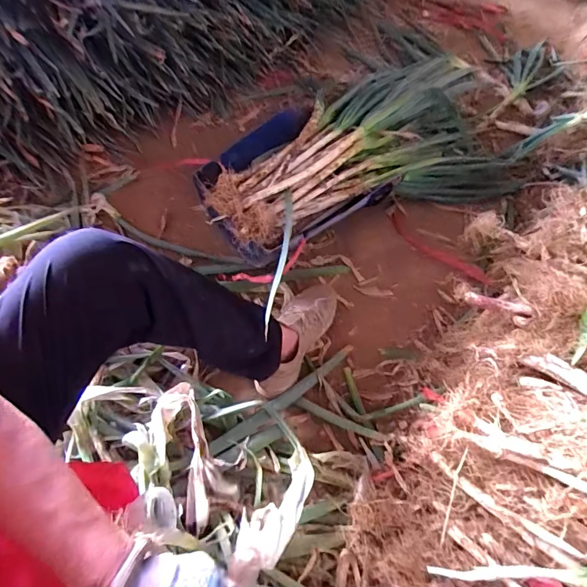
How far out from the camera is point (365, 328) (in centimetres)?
85.8

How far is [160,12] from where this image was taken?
1026 mm

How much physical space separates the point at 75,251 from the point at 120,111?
78.2 cm

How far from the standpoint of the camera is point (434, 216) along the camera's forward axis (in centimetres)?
104.0

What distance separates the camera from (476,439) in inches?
21.73

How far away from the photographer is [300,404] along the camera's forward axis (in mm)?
746

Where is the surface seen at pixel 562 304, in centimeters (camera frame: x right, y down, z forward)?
(45.7, 1.9, 67.3)

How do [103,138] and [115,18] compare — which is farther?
[103,138]

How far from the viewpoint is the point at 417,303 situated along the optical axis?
35.11 inches

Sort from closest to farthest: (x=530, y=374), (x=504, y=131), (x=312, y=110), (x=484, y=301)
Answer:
1. (x=530, y=374)
2. (x=484, y=301)
3. (x=312, y=110)
4. (x=504, y=131)

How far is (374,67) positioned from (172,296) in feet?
3.811

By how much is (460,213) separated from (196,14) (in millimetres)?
861

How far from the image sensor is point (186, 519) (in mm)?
603

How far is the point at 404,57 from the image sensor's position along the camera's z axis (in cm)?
137.1

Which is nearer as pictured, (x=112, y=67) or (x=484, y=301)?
(x=484, y=301)

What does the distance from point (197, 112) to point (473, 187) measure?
2.732 ft

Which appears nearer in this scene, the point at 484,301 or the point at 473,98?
the point at 484,301

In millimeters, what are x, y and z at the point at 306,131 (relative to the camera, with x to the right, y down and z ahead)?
(29, -373, 913)

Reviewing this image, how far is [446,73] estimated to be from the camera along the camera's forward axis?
102.5 centimetres

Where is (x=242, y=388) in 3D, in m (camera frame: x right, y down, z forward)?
(-0.101, 0.189, 0.785)

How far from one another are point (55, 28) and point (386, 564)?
1.295m

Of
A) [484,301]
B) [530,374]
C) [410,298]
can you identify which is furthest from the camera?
[410,298]

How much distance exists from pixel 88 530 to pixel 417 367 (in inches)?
25.45
